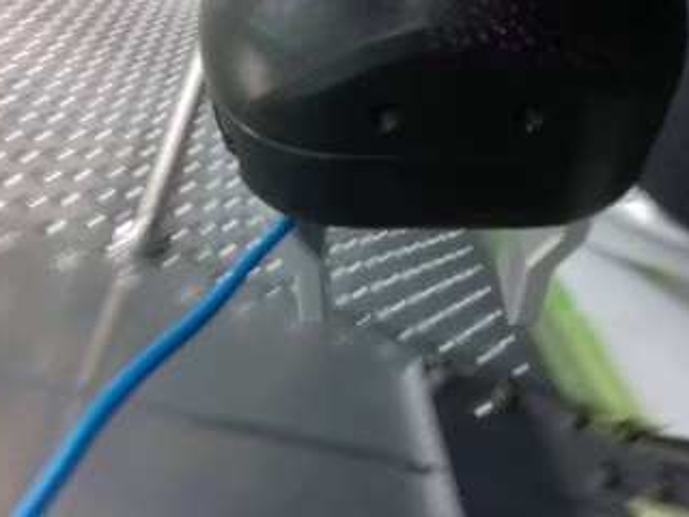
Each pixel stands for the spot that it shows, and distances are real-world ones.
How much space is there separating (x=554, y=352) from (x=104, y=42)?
0.998ft

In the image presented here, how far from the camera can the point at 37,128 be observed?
27.7 centimetres

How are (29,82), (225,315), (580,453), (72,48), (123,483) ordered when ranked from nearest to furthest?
(123,483) → (225,315) → (580,453) → (29,82) → (72,48)

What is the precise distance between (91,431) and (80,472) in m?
0.010

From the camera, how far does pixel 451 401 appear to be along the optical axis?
24.0 centimetres

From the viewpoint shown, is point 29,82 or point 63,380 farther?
point 29,82

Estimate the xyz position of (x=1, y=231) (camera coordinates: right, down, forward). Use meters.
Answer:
(-0.110, -0.009, 0.215)

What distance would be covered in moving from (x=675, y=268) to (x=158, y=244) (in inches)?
19.06

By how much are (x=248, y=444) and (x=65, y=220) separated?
107 millimetres

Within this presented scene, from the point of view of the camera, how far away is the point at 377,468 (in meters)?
0.201

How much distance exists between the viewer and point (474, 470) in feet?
0.708

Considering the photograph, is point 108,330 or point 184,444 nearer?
point 184,444

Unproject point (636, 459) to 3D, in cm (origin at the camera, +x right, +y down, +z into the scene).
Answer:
(12.3, 8.5, 27.0)

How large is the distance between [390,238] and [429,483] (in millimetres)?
160

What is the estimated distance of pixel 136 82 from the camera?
361 millimetres

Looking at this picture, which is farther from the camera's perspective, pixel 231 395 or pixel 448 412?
pixel 448 412

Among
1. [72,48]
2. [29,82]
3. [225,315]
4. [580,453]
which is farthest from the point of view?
[72,48]

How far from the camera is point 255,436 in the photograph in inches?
7.49

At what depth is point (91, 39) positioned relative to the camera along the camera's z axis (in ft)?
1.258

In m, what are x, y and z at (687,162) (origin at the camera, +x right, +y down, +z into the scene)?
(0.401, -0.112, 0.757)

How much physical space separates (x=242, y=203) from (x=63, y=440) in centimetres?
15.7

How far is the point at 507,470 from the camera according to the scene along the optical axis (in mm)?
224

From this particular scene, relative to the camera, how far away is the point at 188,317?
0.218 m
